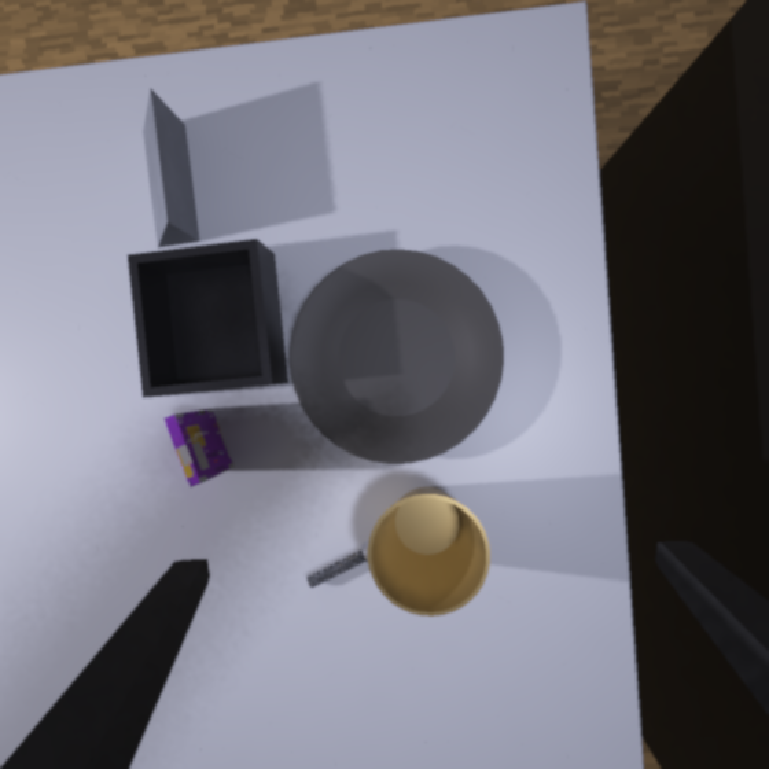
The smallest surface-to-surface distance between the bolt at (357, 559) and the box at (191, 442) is 119 mm.
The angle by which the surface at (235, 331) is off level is 0 degrees.
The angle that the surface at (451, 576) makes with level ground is 81 degrees.
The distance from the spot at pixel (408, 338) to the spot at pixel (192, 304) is 202 mm.
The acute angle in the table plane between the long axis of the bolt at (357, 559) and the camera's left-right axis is 27 degrees.
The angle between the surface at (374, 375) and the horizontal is 0 degrees.
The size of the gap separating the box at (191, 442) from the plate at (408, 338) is 84 mm.
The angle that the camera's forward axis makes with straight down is 4 degrees.
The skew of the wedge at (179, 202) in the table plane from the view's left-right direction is 83 degrees.
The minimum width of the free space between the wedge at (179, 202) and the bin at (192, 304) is 19 mm.
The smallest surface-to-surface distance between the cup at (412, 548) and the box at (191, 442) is 140 mm.
